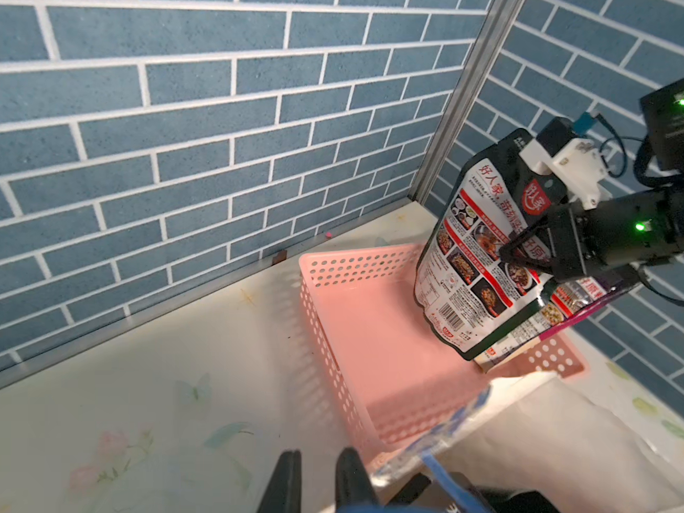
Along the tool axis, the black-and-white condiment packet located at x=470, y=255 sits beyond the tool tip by 31.9 cm.
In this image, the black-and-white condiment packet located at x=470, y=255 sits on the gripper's right.
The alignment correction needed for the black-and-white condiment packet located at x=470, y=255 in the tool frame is 18.5 cm right and 10.7 cm down.
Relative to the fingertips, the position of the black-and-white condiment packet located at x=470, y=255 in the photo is higher.
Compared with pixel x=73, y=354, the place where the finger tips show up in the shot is lower.
